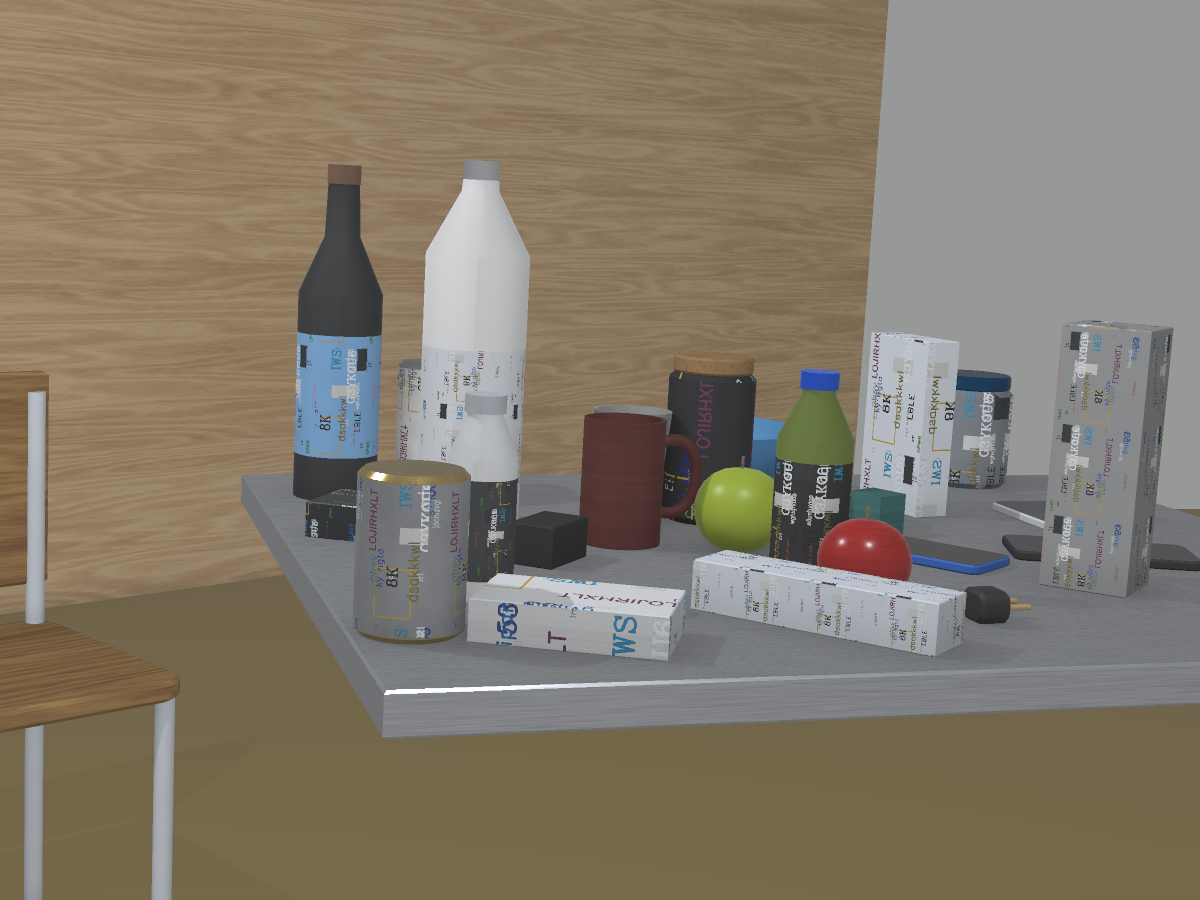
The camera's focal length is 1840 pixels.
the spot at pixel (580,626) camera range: 118 centimetres.
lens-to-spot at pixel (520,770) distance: 369 centimetres.
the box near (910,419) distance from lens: 173 centimetres.
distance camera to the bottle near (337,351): 164 centimetres.
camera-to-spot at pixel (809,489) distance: 138 centimetres.
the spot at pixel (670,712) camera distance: 113 centimetres.
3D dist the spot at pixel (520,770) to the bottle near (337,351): 218 centimetres.
